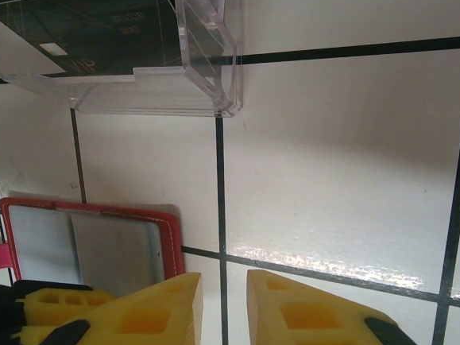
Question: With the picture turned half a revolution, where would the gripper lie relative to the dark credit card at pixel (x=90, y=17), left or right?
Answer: left

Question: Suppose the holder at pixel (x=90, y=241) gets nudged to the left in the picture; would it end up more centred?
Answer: no

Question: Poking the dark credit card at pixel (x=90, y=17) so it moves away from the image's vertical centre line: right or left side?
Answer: right

